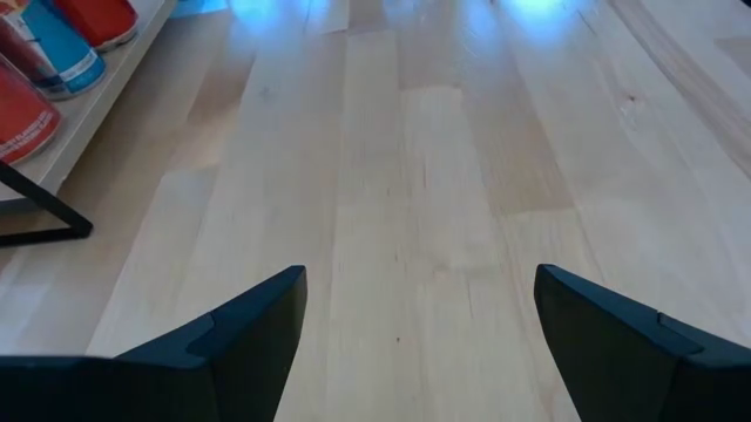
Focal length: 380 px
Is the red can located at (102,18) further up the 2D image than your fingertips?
Yes.
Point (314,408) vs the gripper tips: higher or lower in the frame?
Point (314,408) is lower in the frame.
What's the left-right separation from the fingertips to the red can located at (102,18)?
23.5 cm to the left or so.
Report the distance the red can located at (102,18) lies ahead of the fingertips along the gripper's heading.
24.3 cm.
